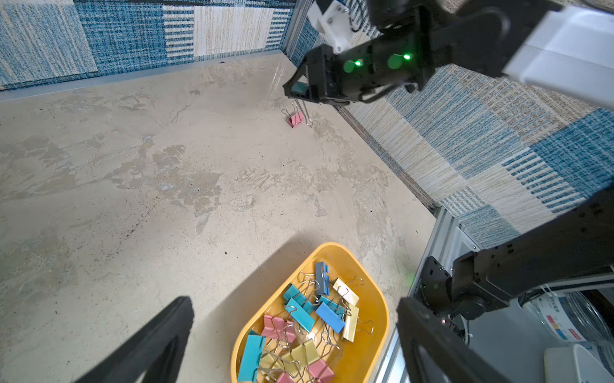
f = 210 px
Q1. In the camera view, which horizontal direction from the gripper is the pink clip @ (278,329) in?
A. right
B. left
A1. B

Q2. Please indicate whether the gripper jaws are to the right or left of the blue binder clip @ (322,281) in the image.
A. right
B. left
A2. B

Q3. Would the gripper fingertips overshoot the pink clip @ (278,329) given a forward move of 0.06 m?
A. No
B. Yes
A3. A

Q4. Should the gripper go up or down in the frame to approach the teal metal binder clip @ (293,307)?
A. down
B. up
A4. A

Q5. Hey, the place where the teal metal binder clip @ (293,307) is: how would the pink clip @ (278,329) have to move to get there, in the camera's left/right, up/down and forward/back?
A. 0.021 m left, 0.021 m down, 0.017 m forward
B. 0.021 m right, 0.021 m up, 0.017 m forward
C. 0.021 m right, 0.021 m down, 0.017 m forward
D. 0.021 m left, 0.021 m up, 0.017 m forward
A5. B

